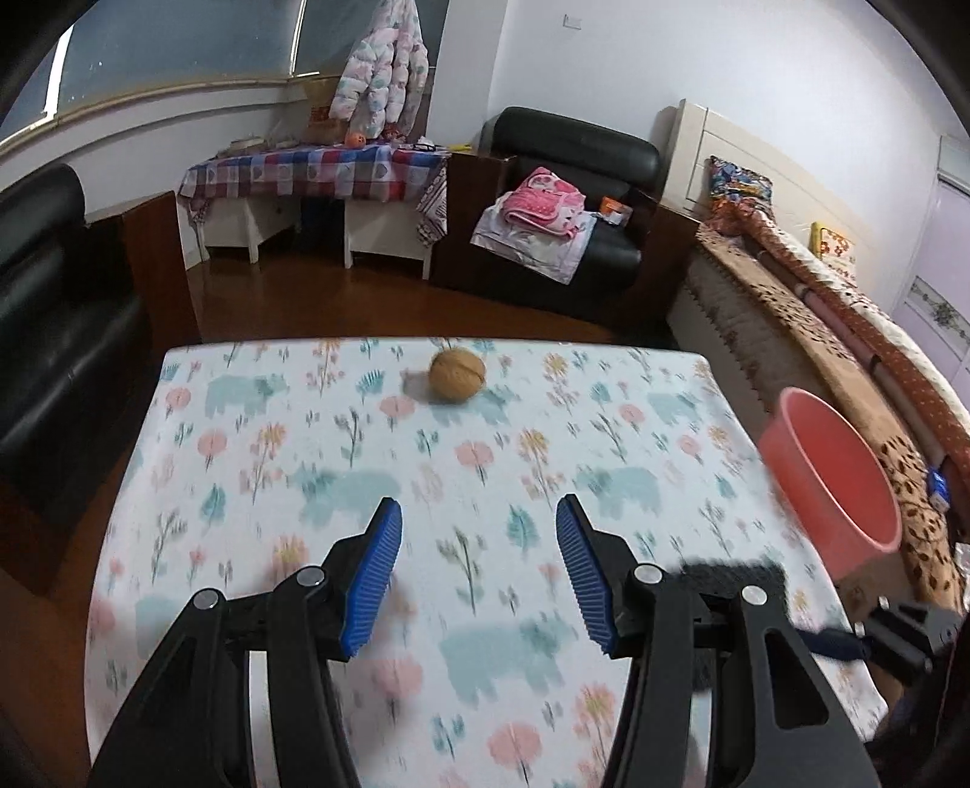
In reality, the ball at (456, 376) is 38 mm wide.
